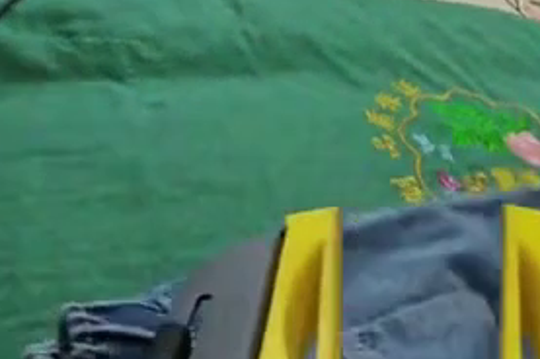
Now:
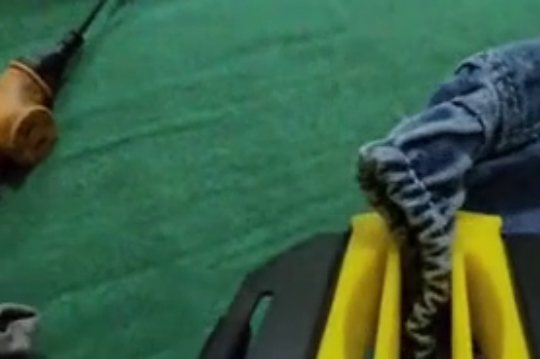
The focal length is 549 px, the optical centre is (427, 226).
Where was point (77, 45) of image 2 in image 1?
out of view
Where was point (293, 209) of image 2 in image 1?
[11, 312]
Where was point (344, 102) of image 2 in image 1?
[88, 215]
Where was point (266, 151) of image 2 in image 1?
out of view
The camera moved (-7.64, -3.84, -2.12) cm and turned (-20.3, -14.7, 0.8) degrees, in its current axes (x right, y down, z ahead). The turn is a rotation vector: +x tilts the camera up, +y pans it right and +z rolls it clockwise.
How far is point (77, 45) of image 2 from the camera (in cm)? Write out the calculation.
Same point in image 1: out of view, so can't triangulate
Depth by eye ≈ 32.4 cm
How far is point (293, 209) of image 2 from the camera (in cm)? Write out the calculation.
Same point in image 1: (11, 312)
Lens distortion: too large to triangulate
Depth by eye ≈ 31.3 cm
